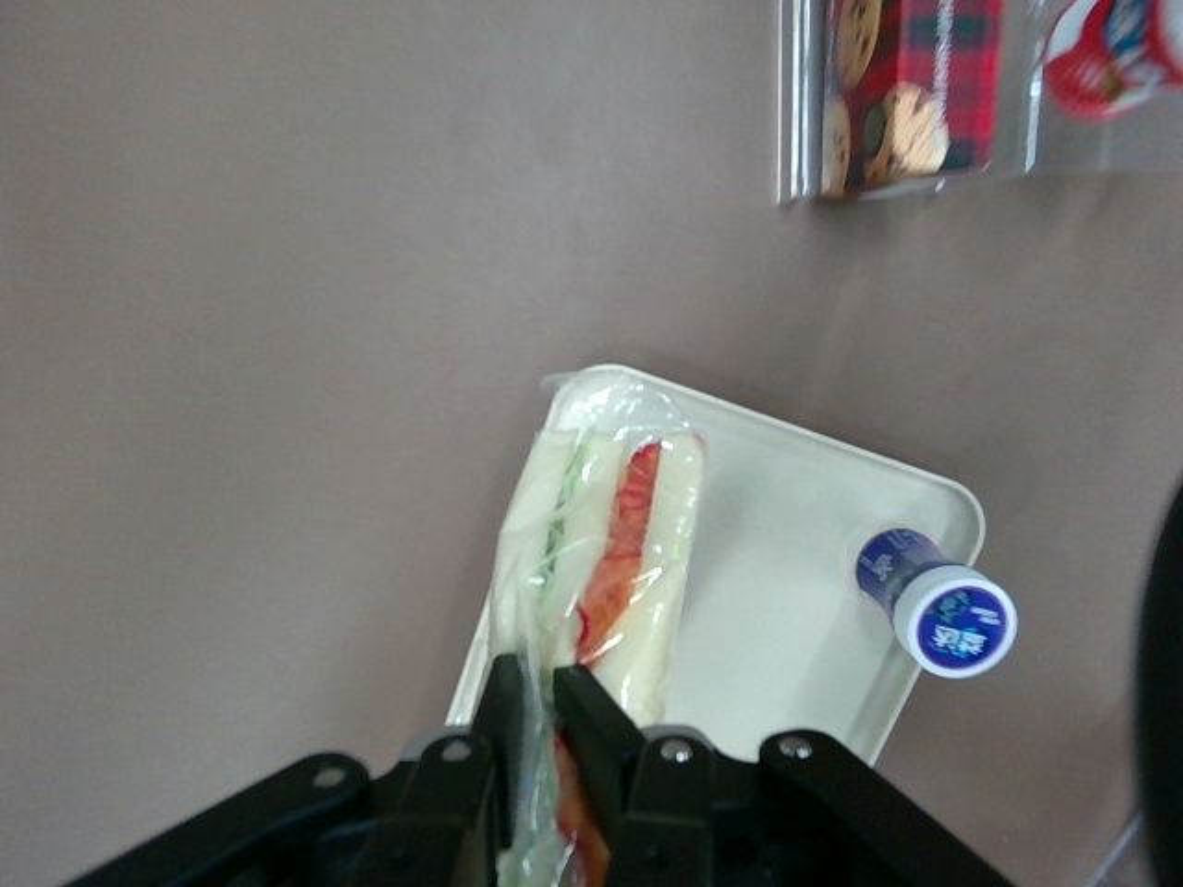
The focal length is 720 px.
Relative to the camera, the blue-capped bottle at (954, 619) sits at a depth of 35.3 cm.
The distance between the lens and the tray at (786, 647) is 44.6 cm.
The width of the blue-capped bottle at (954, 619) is 4.9 cm.
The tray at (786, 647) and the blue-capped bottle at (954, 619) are 11.7 cm apart.
